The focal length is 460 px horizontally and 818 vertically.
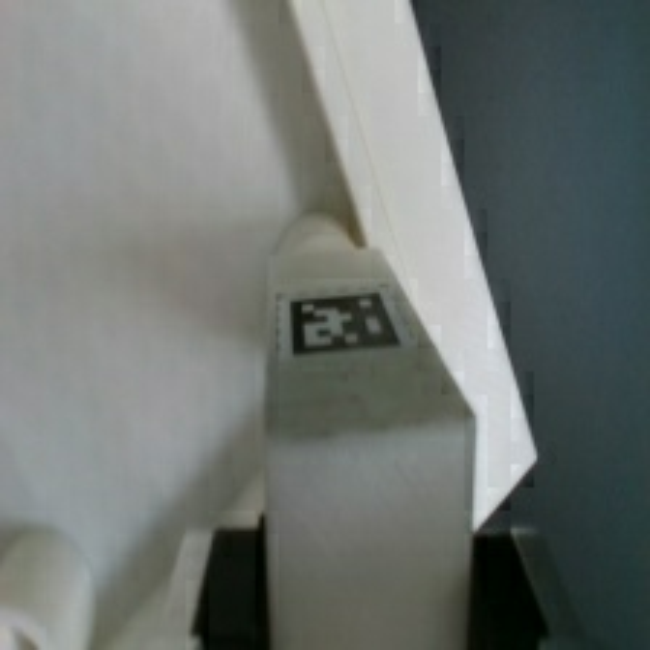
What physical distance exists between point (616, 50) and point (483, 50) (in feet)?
0.16

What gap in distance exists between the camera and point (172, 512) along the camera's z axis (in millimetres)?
161

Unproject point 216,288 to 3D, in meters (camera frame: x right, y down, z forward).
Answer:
(-0.038, -0.006, 0.152)

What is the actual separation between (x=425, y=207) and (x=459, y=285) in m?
0.02

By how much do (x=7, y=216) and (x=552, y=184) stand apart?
0.18 metres

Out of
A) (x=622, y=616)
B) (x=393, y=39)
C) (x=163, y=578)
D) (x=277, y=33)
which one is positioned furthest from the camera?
(x=622, y=616)

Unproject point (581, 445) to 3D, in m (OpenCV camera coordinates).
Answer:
(0.099, 0.028, 0.181)

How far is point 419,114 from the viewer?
12.6cm

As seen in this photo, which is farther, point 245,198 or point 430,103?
point 245,198

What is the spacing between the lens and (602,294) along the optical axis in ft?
0.57

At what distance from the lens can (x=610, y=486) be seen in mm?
186

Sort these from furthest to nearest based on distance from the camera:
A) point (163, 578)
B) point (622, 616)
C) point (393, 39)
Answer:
point (622, 616) > point (163, 578) > point (393, 39)

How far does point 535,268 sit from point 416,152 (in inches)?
2.65

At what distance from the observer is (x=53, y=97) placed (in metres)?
0.14

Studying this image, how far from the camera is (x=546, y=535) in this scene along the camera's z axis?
18.5 cm

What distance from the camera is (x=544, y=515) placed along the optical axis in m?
0.18

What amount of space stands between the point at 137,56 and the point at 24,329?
61 mm

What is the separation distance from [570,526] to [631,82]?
0.10 metres

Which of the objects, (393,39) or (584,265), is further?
(584,265)

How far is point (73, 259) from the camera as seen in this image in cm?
14.6

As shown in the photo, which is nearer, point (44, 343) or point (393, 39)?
point (393, 39)

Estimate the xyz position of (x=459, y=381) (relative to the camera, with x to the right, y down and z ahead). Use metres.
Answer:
(0.040, 0.011, 0.140)

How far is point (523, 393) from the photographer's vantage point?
0.17 m
